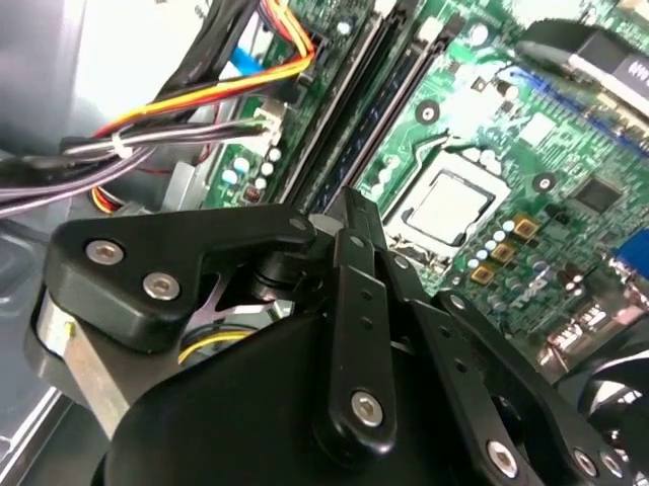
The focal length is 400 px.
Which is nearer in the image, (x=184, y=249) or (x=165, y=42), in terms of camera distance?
(x=184, y=249)

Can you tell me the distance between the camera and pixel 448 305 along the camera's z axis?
12.0 cm

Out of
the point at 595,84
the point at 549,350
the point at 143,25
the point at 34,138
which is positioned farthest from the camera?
the point at 549,350

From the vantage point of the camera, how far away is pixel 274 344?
0.078m

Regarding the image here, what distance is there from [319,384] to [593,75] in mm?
120

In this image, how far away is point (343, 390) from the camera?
0.065 m

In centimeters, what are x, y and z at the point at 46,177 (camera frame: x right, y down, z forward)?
(-10.2, -2.3, 14.6)

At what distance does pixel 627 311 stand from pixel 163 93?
24.9 centimetres

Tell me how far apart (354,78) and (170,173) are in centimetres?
11.8

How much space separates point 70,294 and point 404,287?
8.2 cm

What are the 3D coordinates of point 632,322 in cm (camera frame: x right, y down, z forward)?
(16.8, 4.5, 21.5)

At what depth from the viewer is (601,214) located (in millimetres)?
216

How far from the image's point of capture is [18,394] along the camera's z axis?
0.130m

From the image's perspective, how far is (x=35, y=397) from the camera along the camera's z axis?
0.130 meters

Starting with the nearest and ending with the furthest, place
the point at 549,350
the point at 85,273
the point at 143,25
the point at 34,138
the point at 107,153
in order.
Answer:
the point at 85,273 → the point at 107,153 → the point at 143,25 → the point at 34,138 → the point at 549,350

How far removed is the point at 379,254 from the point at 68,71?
19.4 cm

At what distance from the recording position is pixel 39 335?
8.0 cm

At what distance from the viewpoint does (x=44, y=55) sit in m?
0.204

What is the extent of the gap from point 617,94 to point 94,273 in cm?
14.6

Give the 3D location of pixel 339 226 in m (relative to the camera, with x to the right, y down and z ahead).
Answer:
(0.006, -0.005, 0.142)

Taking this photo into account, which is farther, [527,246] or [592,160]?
[527,246]

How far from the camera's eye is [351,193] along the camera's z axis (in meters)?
0.164

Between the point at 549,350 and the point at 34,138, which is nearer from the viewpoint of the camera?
the point at 34,138
